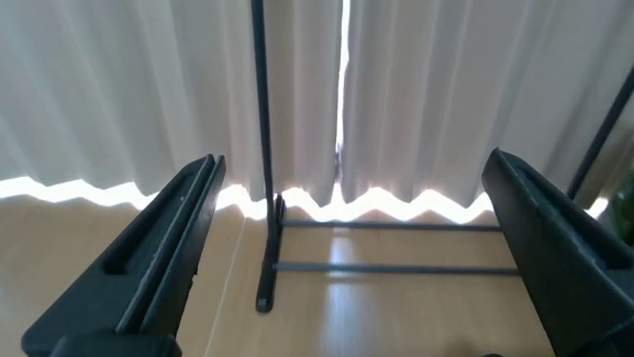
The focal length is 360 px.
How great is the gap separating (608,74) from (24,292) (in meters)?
1.524

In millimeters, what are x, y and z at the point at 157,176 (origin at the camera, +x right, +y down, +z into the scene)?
(-486, -7, 1108)

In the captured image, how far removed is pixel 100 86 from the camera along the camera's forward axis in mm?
918

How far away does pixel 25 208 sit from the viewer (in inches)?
44.24

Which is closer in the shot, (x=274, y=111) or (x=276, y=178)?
(x=274, y=111)

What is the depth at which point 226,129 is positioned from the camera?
1006mm

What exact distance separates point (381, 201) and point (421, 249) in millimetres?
196

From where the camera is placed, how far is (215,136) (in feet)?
3.317

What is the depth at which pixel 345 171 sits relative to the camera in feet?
3.404

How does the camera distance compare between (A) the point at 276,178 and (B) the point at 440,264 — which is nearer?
(B) the point at 440,264

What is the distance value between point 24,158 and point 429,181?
1.213 metres

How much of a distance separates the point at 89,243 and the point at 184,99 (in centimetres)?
49.5

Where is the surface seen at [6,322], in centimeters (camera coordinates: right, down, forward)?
(-71.2, 33.0, 83.4)

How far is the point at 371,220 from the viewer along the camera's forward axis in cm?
107.7

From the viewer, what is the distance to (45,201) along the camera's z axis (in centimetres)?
114.5

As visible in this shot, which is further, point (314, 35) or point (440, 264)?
point (440, 264)

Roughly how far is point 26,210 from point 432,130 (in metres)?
1.232

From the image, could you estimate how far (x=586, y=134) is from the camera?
93.9 centimetres

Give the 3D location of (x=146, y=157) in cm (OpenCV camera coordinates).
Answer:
(-49.7, -6.1, 105.9)

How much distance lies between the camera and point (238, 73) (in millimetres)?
881

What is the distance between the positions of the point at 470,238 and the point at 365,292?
0.370m
